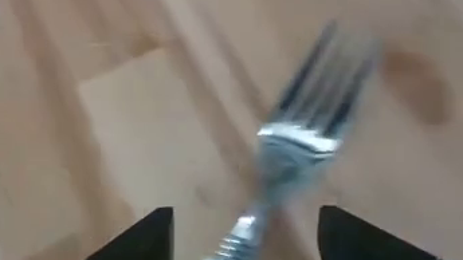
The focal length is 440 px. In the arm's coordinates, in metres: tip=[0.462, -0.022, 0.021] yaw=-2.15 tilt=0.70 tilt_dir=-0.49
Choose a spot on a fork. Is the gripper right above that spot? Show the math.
Fork: at (302, 133)
Where the gripper would land: (250, 244)
Offset right in the picture: about 0.018 m
Offset up in the picture: about 0.037 m
Picture right, in the arm's axes = (cos(yaw), sin(yaw)) = (cos(-2.15), sin(-2.15)) = (-0.547, -0.837)
Picture up, in the arm's axes = (-sin(yaw), cos(yaw)) = (0.837, -0.547)
Move = offset right * picture right + offset up * picture up = 0.018 * (-0.547, -0.837) + 0.037 * (0.837, -0.547) = (0.021, -0.035) m
Goal = tip + move = (0.462, -0.022) + (0.021, -0.035) = (0.483, -0.057) m
Distance to move = sqrt(0.021^2 + (-0.035)^2) = 0.041 m
Lined up (within 0.02 m)? 0.041 >= 0.02, so no
